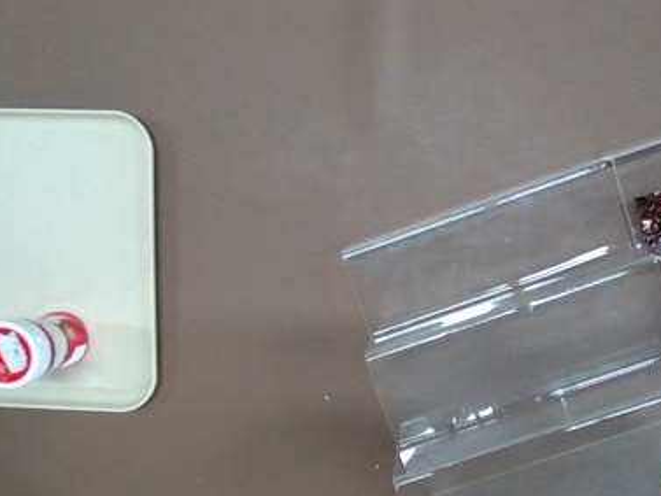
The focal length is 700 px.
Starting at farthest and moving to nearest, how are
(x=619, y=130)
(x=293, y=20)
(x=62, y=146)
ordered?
1. (x=62, y=146)
2. (x=293, y=20)
3. (x=619, y=130)

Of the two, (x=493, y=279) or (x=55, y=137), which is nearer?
(x=493, y=279)

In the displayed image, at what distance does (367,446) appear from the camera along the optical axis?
600mm

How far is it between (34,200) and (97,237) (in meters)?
0.062

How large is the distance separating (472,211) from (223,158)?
21.3 centimetres

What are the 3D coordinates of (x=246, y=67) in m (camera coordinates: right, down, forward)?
(-0.067, -0.147, 0.598)

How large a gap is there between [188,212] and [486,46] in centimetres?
28.4

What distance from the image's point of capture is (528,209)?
1.832 feet

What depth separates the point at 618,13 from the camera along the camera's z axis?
1.780 feet

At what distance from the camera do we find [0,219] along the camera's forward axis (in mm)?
649

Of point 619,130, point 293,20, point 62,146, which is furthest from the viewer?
point 62,146

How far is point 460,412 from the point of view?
1.889ft

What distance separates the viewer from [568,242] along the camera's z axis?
0.556 m

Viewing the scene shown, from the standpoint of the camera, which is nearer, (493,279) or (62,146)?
(493,279)

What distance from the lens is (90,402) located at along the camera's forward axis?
640 mm

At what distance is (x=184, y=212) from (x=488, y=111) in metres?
0.269

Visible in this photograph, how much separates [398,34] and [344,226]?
162 millimetres

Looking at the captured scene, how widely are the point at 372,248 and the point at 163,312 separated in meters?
0.192

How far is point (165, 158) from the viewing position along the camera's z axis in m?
0.617

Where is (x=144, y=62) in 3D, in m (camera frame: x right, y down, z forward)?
(-0.151, -0.152, 0.615)

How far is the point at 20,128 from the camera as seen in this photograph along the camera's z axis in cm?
64.1

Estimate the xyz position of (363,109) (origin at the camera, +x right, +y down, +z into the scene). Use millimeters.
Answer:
(28, -113, 582)

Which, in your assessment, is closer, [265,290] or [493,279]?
[493,279]
